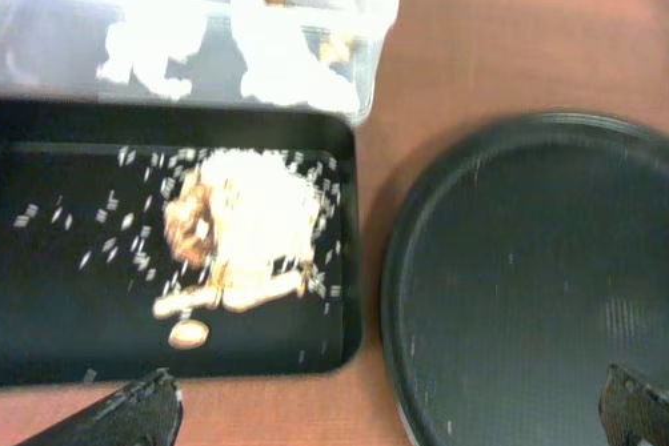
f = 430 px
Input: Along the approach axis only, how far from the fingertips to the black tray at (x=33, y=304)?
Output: About 14.6 cm.
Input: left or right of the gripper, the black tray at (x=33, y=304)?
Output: Left.
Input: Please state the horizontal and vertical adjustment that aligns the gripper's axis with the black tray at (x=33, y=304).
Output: 22.0 cm to the left / 7.9 cm down.
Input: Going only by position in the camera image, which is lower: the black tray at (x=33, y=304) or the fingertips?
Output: The fingertips.
